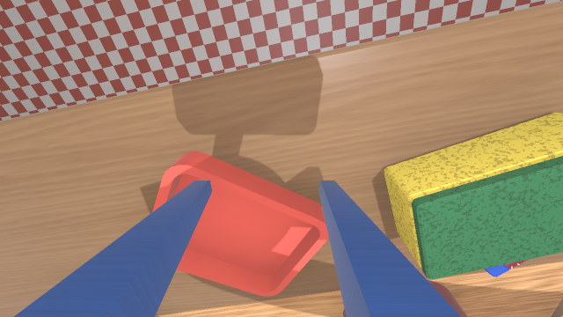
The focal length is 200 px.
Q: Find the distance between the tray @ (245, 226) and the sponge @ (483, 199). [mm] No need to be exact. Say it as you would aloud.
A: One hundred thirty millimetres.
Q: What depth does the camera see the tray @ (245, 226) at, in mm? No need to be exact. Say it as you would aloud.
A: One hundred forty-three millimetres.
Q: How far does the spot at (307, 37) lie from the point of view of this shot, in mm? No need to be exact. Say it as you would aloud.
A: Six hundred thirty-five millimetres.
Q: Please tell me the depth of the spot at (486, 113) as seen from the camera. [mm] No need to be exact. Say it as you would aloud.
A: One hundred seven millimetres.
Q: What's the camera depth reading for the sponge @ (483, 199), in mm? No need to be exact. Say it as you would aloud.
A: Eighty-eight millimetres.
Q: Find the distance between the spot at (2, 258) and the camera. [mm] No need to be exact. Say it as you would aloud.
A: One hundred sixty-eight millimetres.
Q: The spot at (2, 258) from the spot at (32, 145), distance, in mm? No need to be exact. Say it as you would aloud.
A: One hundred thirty-four millimetres.
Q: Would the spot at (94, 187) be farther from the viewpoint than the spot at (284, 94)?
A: Yes.
